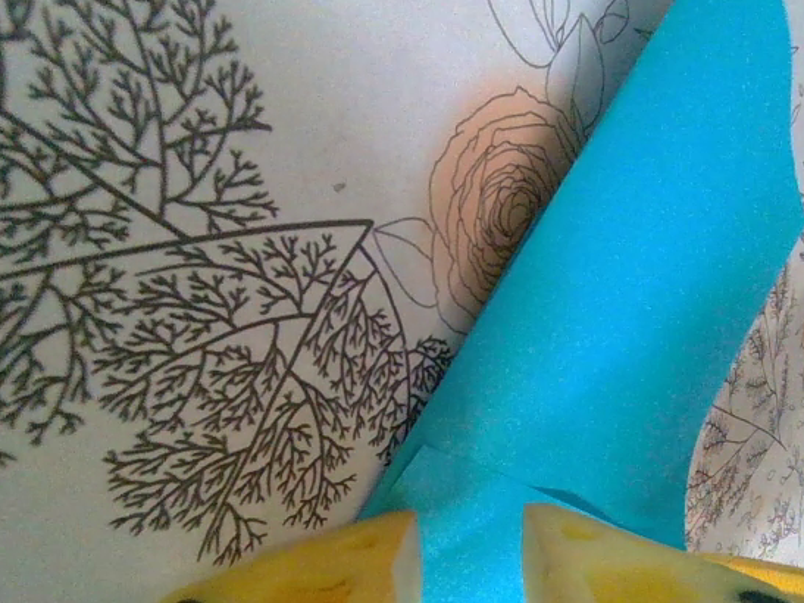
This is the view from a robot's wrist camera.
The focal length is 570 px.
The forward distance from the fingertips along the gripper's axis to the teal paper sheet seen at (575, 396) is 0.9 in.
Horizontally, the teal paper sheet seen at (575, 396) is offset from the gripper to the right.
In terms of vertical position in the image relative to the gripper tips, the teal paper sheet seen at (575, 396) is further up.
